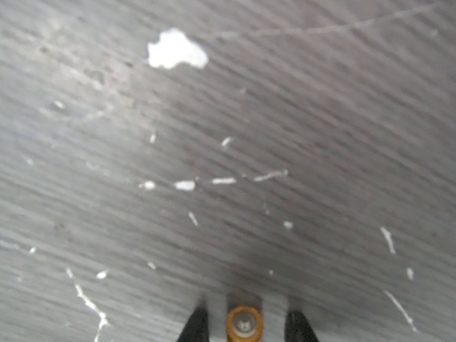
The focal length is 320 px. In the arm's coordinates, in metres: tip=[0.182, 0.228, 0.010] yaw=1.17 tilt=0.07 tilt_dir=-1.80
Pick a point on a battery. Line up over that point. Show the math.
Battery: pixel (245, 319)
Where the gripper would land: (244, 328)
Offset right in the image ≈ 0.001 m
Offset up in the image ≈ 0.006 m
Image right, in the arm's axes = (cos(yaw), sin(yaw)) = (cos(1.17), sin(1.17)) = (0.390, 0.921)
Image up, in the arm's axes = (-sin(yaw), cos(yaw)) = (-0.921, 0.390)
Move = offset right × image right + offset up × image up = 0.001 × (0.390, 0.921) + 0.006 × (-0.921, 0.390) = (-0.005, 0.003) m
Target = tip + move = (0.182, 0.228) + (-0.005, 0.003) = (0.177, 0.231) m
Distance to move = √((-0.005)² + 0.003²) = 0.006 m
Lined up to begin with (within 0.02 m)? 0.006 < 0.02, so yes
